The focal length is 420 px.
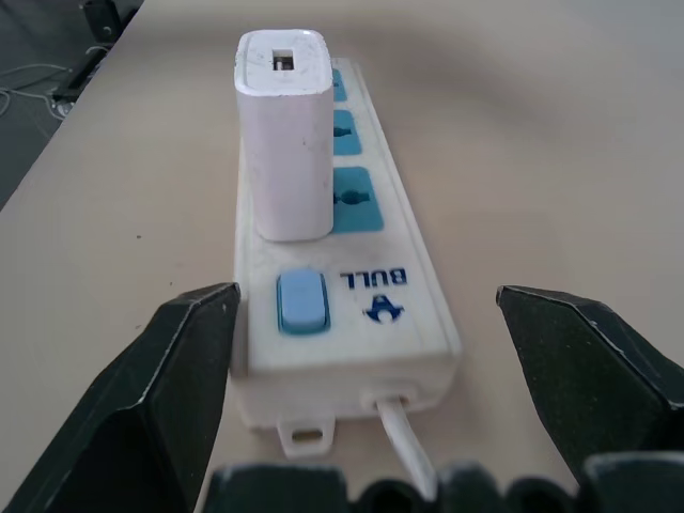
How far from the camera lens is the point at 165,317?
73 millimetres

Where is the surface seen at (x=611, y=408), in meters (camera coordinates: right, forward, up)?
(0.043, 0.066, -0.024)

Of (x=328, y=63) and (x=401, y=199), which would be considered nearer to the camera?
(x=328, y=63)

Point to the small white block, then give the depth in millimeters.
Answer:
(284, 134), 100 millimeters

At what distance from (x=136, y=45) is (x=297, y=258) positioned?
11.24 inches

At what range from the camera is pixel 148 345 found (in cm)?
6.6

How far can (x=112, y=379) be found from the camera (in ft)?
0.199

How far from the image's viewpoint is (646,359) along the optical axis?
0.064m

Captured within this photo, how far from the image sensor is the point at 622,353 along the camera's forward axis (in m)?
0.065

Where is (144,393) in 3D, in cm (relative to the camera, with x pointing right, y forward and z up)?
(-2.7, 5.9, -1.9)

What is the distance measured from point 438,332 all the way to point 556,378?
35mm

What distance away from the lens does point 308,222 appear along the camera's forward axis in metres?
0.117

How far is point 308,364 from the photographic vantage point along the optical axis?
103mm

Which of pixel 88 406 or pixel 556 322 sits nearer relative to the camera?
pixel 88 406

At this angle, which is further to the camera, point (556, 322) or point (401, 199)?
point (401, 199)

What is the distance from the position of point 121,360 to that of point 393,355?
0.064m

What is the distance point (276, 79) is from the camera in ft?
0.327
